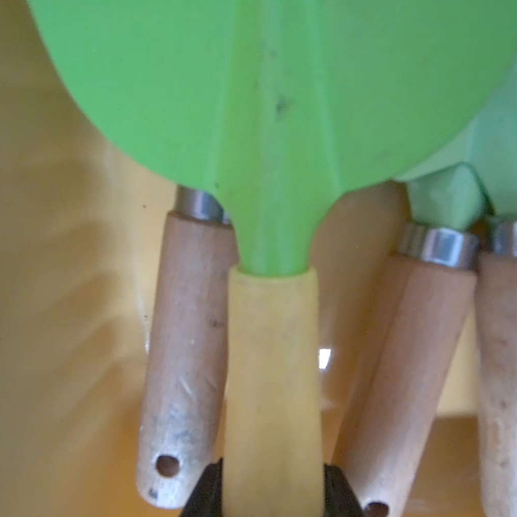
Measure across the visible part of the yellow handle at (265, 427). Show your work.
True size ≈ 1.9 cm
Edge pixels: (225, 427), (321, 427)
Size in the image = 321 - 225 = 96 px
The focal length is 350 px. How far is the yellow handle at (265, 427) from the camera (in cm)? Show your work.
Depth = focal length × true size / size in the image = 350 × 1.9 / 96 = 6.9 cm
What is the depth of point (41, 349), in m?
0.086
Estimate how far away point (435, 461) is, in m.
0.126
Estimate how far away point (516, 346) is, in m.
0.080
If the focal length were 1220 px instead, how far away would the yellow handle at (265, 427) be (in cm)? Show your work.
Depth = focal length × true size / size in the image = 1220 × 1.9 / 96 = 24.1 cm
